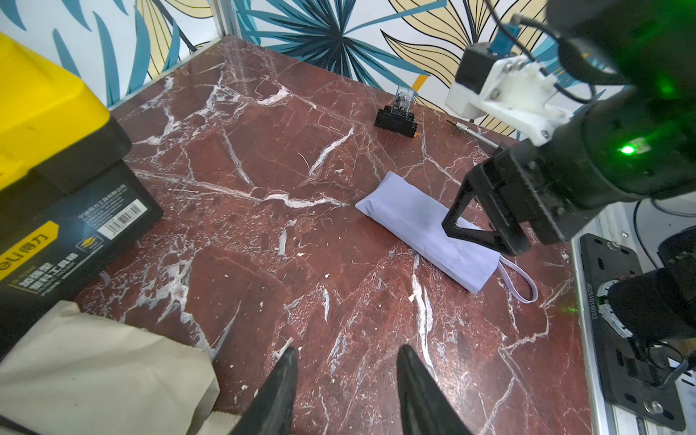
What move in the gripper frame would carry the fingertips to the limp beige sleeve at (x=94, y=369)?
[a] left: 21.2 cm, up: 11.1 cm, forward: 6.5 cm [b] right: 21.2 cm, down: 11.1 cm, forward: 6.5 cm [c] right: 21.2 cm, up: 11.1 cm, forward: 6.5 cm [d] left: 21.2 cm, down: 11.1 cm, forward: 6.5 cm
d

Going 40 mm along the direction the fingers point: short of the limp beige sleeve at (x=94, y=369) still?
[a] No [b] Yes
b

